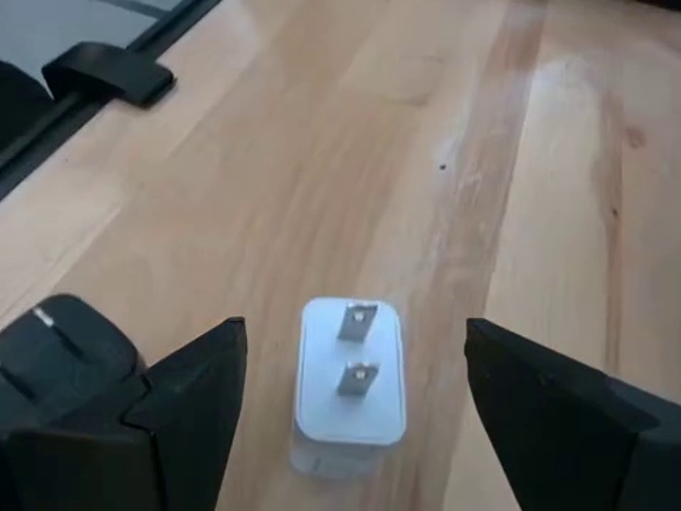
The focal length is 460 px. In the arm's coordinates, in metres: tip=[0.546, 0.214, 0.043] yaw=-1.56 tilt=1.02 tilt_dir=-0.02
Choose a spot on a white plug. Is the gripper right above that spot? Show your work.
White plug: pixel (349, 365)
Spot straight below the gripper: (354, 335)
Gap right in the image ≈ -0.003 m
Gap up in the image ≈ -0.012 m
Image right, in the arm's axes = (cos(yaw), sin(yaw)) = (cos(-1.56), sin(-1.56)) = (0.011, -1.000)
Image up, in the arm's axes = (-sin(yaw), cos(yaw)) = (1.000, 0.011)
Move = gap right × image right + gap up × image up = -0.003 × (0.011, -1.000) + (-0.012) × (1.000, 0.011) = (-0.012, 0.003) m
Goal = tip + move = (0.546, 0.214) + (-0.012, 0.003) = (0.534, 0.217) m
Distance to move = √((-0.012)² + 0.003²) = 0.012 m
Lined up (within 0.02 m)? 0.012 < 0.02, so yes
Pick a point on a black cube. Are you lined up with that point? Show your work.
Black cube: pixel (46, 365)
Spot straight below the gripper: (354, 335)
Gap right in the image ≈ -0.068 m
Gap up in the image ≈ -0.011 m
Image right, in the arm's axes = (cos(yaw), sin(yaw)) = (cos(-1.56), sin(-1.56)) = (0.011, -1.000)
Image up, in the arm's axes = (-sin(yaw), cos(yaw)) = (1.000, 0.011)
Move = gap right × image right + gap up × image up = -0.068 × (0.011, -1.000) + (-0.011) × (1.000, 0.011) = (-0.012, 0.068) m
Goal = tip + move = (0.546, 0.214) + (-0.012, 0.068) = (0.534, 0.282) m
Distance to move = √((-0.012)² + 0.068²) = 0.069 m
Lined up (within 0.02 m)? 0.069 ≥ 0.02, so no
